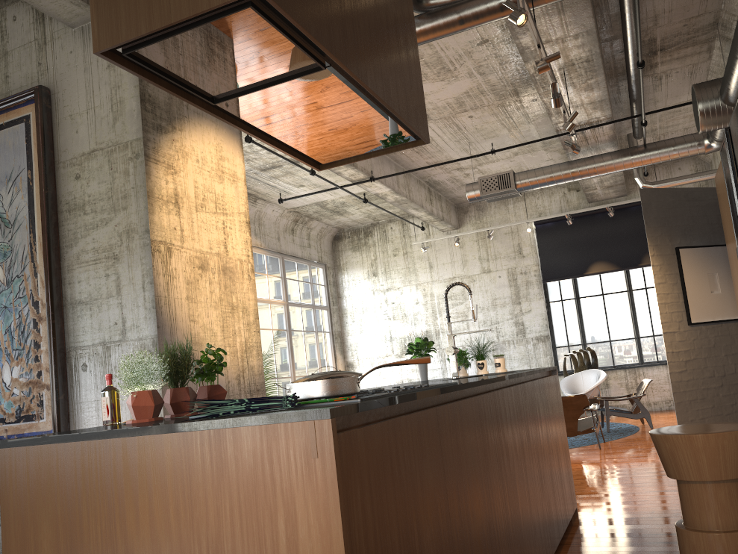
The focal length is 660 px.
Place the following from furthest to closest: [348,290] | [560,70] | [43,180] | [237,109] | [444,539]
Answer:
[348,290] → [560,70] → [43,180] → [237,109] → [444,539]

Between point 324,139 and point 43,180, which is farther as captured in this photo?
point 43,180

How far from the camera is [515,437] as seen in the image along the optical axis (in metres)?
3.71

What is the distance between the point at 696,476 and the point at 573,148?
5.54 m

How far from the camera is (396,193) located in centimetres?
1224

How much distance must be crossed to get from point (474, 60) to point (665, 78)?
3.28 m

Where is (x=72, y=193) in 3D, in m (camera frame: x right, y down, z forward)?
(-2.57, -0.72, 5.78)

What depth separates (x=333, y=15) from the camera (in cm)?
252

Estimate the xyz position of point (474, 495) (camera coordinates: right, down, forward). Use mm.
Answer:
(449, 931, 2788)

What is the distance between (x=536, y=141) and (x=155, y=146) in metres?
6.29

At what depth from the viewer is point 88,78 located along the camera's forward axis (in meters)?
5.83

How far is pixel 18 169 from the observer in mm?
5986

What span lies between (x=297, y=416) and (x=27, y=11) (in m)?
6.05

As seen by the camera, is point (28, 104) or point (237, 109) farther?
point (28, 104)

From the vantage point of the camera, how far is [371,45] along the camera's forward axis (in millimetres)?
2862

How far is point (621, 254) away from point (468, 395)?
12434 mm

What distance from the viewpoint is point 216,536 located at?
181cm

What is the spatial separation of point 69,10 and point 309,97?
3.94m

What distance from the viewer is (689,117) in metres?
11.8

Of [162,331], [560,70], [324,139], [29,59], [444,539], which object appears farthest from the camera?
[560,70]

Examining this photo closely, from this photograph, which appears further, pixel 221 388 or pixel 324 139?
pixel 324 139

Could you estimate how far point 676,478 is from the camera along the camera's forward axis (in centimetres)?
267

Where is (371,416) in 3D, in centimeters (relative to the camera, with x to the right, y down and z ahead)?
(1, 44, 207)
